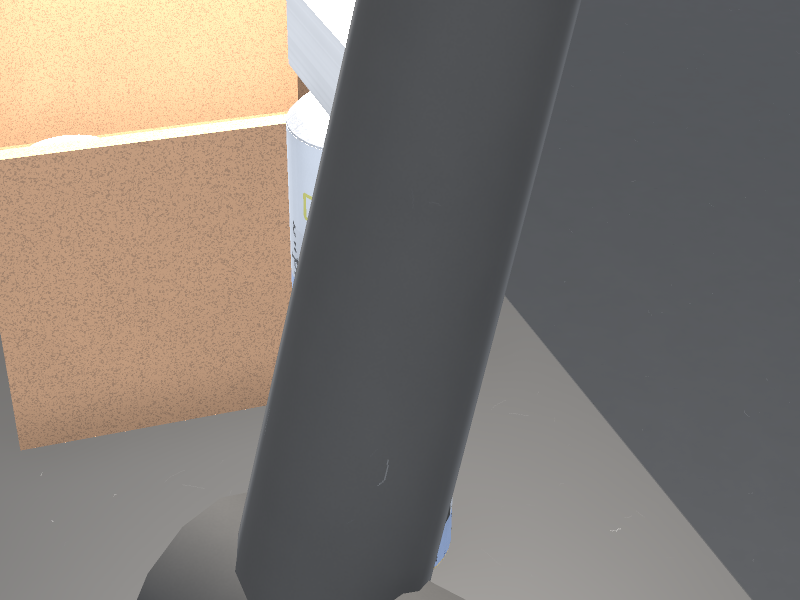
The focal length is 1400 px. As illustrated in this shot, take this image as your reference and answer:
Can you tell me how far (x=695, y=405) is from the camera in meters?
2.362

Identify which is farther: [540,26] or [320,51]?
[320,51]

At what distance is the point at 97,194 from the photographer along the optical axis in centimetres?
68.0

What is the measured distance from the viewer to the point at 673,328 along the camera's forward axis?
2562 mm

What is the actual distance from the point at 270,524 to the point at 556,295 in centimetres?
230.3

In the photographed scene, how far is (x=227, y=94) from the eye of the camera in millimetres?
1079

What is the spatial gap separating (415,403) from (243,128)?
0.352m

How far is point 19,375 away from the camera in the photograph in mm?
719

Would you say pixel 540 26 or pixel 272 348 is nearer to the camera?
pixel 540 26

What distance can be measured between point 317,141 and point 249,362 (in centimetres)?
24.5

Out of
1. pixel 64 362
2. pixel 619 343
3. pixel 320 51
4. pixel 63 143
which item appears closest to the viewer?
pixel 320 51

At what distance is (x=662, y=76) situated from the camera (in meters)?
3.548

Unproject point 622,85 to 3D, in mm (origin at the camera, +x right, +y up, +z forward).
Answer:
(557, 537, 3497)

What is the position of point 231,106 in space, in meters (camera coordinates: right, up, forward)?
(-0.131, 0.150, 1.085)

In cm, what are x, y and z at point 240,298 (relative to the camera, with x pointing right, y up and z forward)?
(-8.4, 0.1, 73.7)

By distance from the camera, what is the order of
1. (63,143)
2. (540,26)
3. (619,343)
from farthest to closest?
(619,343) > (63,143) > (540,26)

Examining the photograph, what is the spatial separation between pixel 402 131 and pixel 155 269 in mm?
389

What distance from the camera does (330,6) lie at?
54.9 centimetres

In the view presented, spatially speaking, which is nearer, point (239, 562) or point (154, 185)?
point (239, 562)

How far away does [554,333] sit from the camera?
2.544 metres

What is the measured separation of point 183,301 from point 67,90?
37.2 centimetres

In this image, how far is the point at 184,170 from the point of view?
0.689 m

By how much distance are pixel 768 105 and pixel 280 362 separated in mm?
3203
